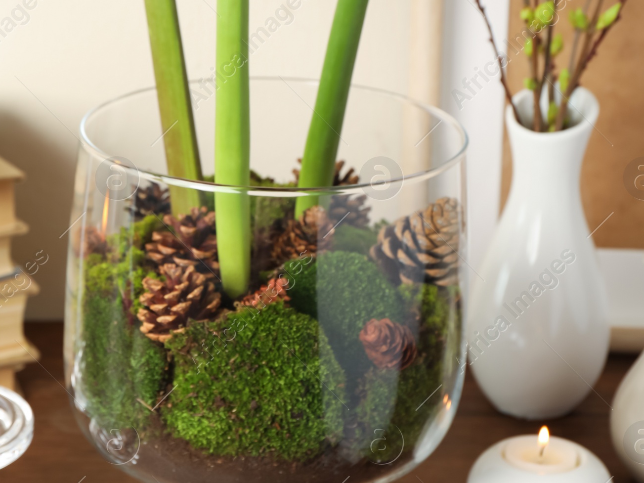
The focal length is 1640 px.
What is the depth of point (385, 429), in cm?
89.9
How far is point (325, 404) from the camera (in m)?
0.876
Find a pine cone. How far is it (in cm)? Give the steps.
Position in the image: (421, 246)
Opposite edges: (385, 272), (459, 209)
Size in pixels = √((459 - 385)² + (272 - 209)²) = 97 px
Actual size ≈ 5.4 cm
Distance = focal length × actual size / size in pixels = 1640 × 5.4 / 97 = 91.3 cm
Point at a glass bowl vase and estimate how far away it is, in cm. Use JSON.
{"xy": [269, 354], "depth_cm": 87.4}
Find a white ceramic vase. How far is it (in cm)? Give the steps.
Position in the image: (541, 278)
Opposite edges: (531, 418), (579, 88)
Size in pixels = √((579 - 531)² + (418 - 88)²) = 333 px
Actual size ≈ 22.2 cm
Distance = focal length × actual size / size in pixels = 1640 × 22.2 / 333 = 109.3 cm
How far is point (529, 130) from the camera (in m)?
1.094
